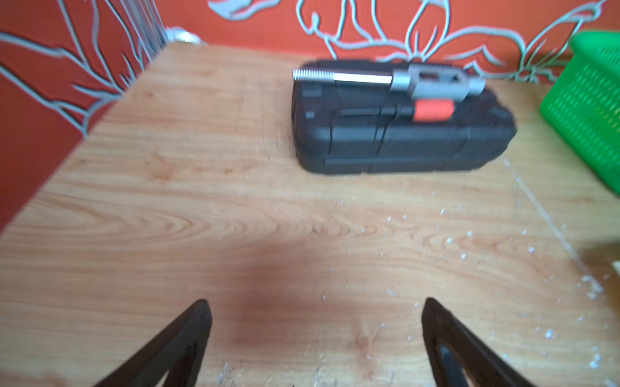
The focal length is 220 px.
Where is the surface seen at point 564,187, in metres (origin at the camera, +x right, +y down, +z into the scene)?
(0.324, 0.002, 0.282)

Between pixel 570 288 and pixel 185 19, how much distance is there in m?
0.64

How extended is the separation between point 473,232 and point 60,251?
1.308 ft

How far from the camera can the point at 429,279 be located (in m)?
0.20

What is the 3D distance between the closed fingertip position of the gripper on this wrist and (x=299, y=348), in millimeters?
100

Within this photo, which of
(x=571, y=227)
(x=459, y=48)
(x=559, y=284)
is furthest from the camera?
(x=459, y=48)

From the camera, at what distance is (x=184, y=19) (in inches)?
15.55

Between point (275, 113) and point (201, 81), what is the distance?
136 millimetres

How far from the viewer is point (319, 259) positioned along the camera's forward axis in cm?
20.5

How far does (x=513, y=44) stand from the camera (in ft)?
1.35

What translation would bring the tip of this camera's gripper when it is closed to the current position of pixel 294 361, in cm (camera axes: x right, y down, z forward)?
(-1.5, 7.2, 6.9)

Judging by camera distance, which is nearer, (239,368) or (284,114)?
(239,368)

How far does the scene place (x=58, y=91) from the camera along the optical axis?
0.27m

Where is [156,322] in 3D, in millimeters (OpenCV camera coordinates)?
(-124, 99, 169)

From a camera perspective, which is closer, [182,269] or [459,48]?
[182,269]

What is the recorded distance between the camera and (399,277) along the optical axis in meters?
0.20

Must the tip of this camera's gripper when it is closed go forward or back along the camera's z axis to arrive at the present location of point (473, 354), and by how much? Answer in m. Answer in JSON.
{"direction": "back", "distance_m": 0.028}

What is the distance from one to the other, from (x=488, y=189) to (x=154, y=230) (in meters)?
0.38

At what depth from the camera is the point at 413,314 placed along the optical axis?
0.612 feet

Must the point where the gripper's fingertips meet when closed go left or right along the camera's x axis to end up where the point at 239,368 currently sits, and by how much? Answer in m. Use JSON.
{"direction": "left", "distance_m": 0.054}

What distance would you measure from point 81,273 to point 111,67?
317 mm

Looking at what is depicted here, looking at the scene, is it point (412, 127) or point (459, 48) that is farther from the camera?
point (459, 48)

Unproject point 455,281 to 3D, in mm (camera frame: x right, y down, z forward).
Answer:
(132, 84, 205)

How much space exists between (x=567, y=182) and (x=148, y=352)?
0.45 meters

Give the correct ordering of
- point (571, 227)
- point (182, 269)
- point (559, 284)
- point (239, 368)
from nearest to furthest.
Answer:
point (239, 368) → point (182, 269) → point (559, 284) → point (571, 227)

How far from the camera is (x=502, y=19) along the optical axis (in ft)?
1.25

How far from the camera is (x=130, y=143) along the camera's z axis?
0.26m
